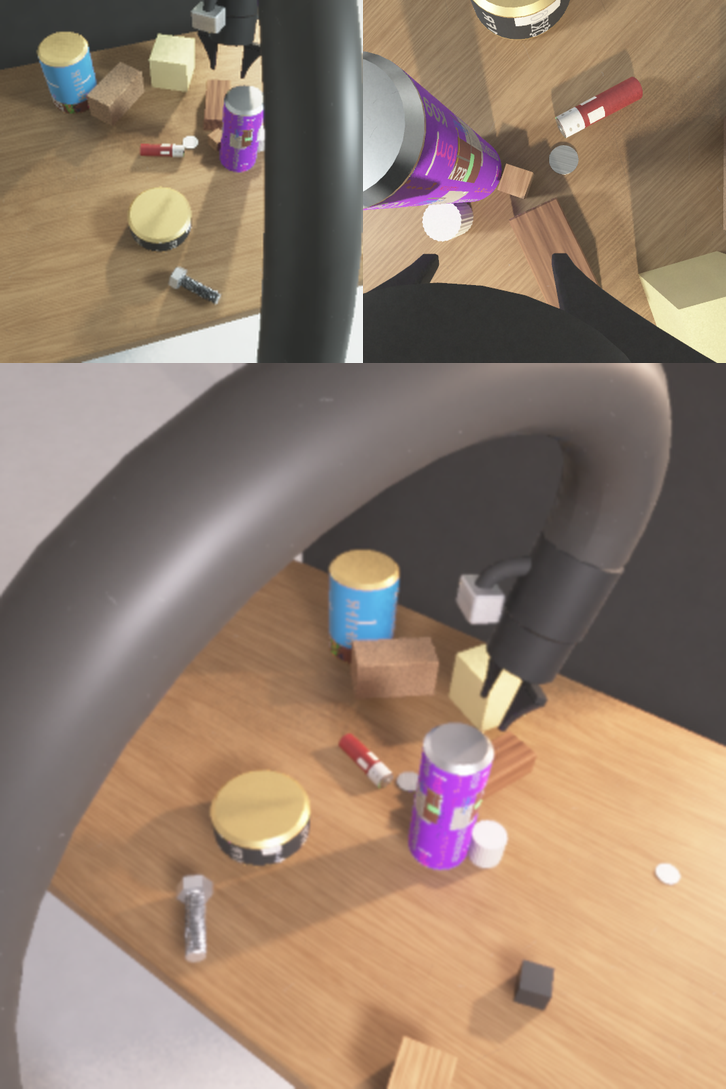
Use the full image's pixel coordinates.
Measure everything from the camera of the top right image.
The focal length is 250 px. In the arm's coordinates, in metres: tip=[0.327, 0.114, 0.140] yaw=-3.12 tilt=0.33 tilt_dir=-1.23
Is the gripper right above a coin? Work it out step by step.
Coin: pixel (564, 159)
Where the gripper would land: (522, 228)
Gap right in the image ≈ 0.031 m
Gap up in the image ≈ 0.051 m
Image right, in the arm's axes = (cos(yaw), sin(yaw)) = (cos(-3.12), sin(-3.12)) = (-1.000, -0.022)
Image up, in the arm's axes = (-sin(yaw), cos(yaw)) = (0.022, -1.000)
Move = gap right · image right + gap up · image up = 0.031 · (-1.000, -0.022) + 0.051 · (0.022, -1.000) = (-0.030, -0.052) m
New position = tip + move = (0.327, 0.114) + (-0.030, -0.052) = (0.297, 0.062) m
Length of the move = √((-0.030)² + (-0.052)²) = 0.060 m
Lined up (within 0.02 m)? 0.060 ≥ 0.02, so no
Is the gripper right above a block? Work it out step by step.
Block: pixel (546, 240)
Where the gripper would land: (522, 228)
Gap right in the image ≈ 0.017 m
Gap up in the image ≈ -0.009 m
Image right, in the arm's axes = (cos(yaw), sin(yaw)) = (cos(-3.12), sin(-3.12)) = (-1.000, -0.022)
Image up, in the arm's axes = (-sin(yaw), cos(yaw)) = (0.022, -1.000)
Move = gap right · image right + gap up · image up = 0.017 · (-1.000, -0.022) + (-0.009) · (0.022, -1.000) = (-0.017, 0.009) m
New position = tip + move = (0.327, 0.114) + (-0.017, 0.009) = (0.310, 0.123) m
Length of the move = √((-0.017)² + 0.009²) = 0.019 m
Lined up (within 0.02 m)? 0.019 < 0.02, so yes
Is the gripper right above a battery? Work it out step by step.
Battery: pixel (599, 107)
Where the gripper would land: (522, 228)
Gap right in the image ≈ 0.057 m
Gap up in the image ≈ 0.088 m
Image right, in the arm's axes = (cos(yaw), sin(yaw)) = (cos(-3.12), sin(-3.12)) = (-1.000, -0.022)
Image up, in the arm's axes = (-sin(yaw), cos(yaw)) = (0.022, -1.000)
Move = gap right · image right + gap up · image up = 0.057 · (-1.000, -0.022) + 0.088 · (0.022, -1.000) = (-0.055, -0.089) m
New position = tip + move = (0.327, 0.114) + (-0.055, -0.089) = (0.272, 0.025) m
Length of the move = √((-0.055)² + (-0.089)²) = 0.105 m
Lined up (within 0.02 m)? 0.105 ≥ 0.02, so no
